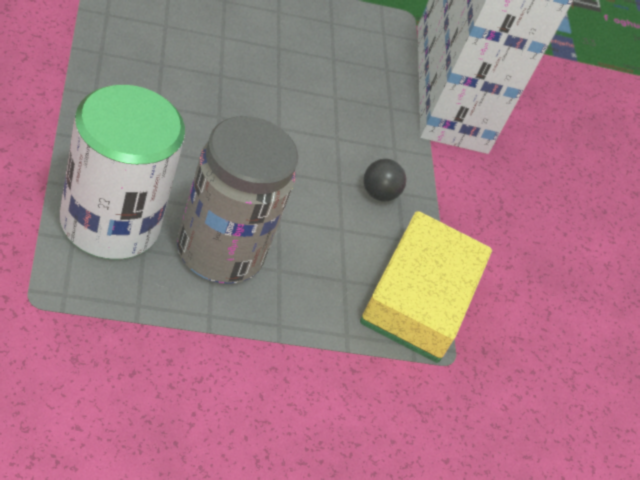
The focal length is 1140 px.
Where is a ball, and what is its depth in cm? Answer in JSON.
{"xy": [384, 180], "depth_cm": 91.5}
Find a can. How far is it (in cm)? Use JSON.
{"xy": [120, 170], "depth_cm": 75.3}
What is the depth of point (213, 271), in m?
0.82
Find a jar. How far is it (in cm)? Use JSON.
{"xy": [237, 199], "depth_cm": 76.7}
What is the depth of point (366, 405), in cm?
80.8
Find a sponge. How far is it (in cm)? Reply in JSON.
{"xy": [427, 287], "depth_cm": 84.6}
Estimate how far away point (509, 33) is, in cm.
91.4
